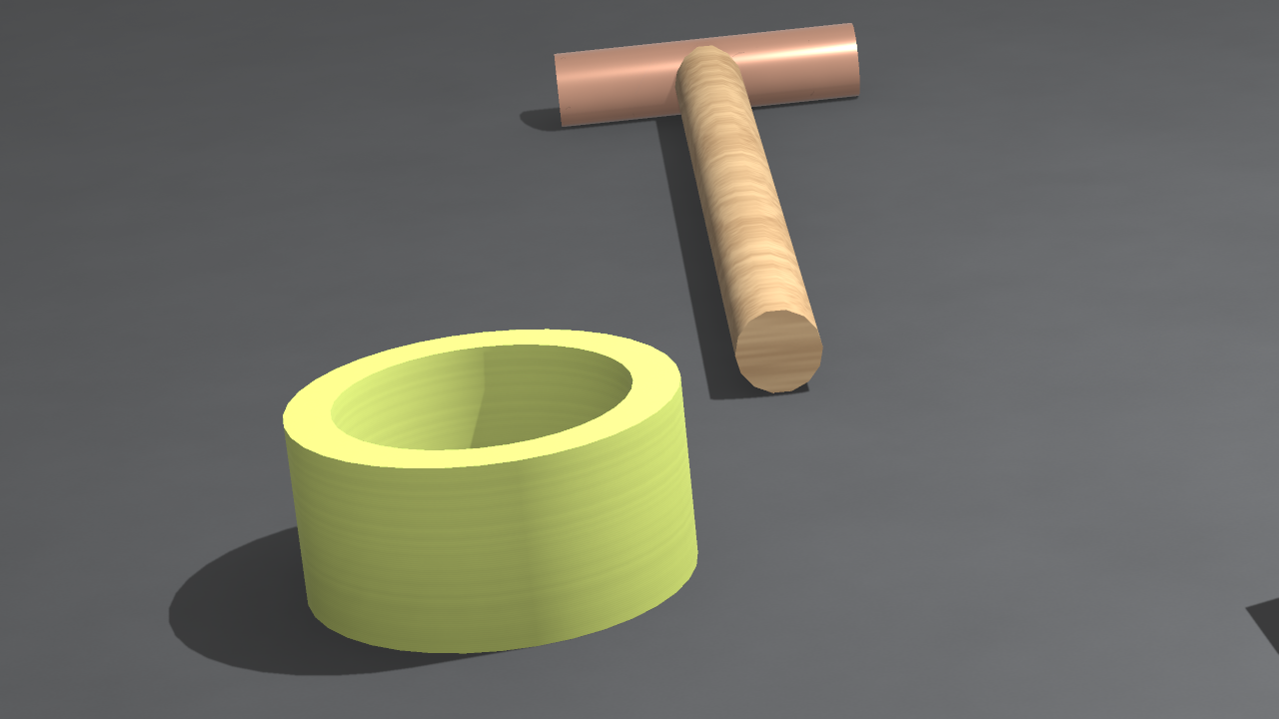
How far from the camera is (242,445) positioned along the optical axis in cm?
100.8

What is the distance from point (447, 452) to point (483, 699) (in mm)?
61

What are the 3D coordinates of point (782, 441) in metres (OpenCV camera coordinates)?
(0.039, 0.023, 0.969)

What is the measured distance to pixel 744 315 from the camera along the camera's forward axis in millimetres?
1005

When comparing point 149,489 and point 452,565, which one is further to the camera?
point 149,489

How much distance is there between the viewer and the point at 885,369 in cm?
101.6

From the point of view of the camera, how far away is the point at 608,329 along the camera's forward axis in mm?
1075

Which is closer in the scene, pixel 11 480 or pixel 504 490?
pixel 504 490

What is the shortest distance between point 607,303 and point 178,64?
0.409 metres

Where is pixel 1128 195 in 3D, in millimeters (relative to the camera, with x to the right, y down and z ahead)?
(160, -54, 1154)

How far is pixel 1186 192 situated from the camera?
115.1cm

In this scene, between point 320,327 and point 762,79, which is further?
point 762,79

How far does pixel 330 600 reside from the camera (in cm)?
87.1

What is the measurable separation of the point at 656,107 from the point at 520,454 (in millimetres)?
467

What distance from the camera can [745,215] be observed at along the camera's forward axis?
108.6 cm

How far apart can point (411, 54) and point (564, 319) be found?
14.39 inches

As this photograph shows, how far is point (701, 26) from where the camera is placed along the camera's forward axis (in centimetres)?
142.8

